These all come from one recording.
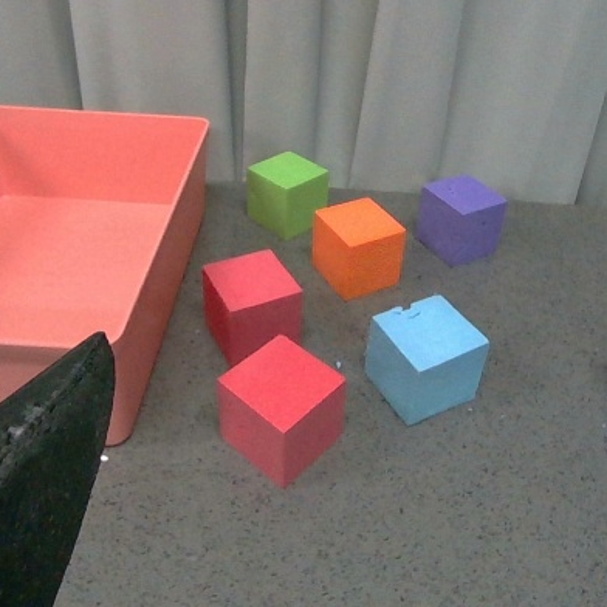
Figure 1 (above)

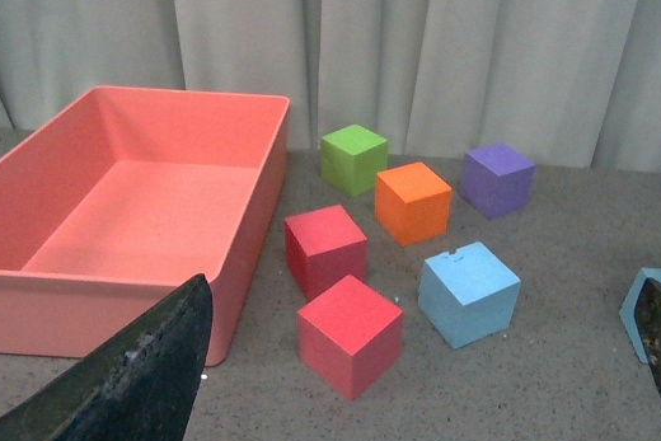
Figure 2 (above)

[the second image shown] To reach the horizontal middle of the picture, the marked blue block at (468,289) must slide left.
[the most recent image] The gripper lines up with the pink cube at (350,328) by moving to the left.
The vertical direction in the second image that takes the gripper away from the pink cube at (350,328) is up.
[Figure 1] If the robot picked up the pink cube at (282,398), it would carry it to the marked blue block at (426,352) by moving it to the right in the frame.
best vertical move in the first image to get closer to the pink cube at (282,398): down
